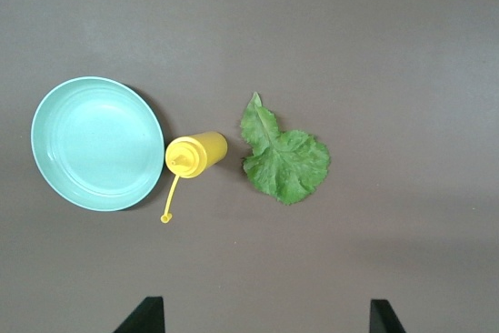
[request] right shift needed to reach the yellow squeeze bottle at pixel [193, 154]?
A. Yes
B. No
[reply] B
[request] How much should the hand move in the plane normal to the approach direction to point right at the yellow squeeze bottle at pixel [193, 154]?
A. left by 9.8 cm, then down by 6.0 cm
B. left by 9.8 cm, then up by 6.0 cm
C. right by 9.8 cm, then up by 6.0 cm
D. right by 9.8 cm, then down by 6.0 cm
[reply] B
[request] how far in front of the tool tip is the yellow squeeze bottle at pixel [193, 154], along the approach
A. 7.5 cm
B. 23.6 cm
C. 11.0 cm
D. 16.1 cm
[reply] B
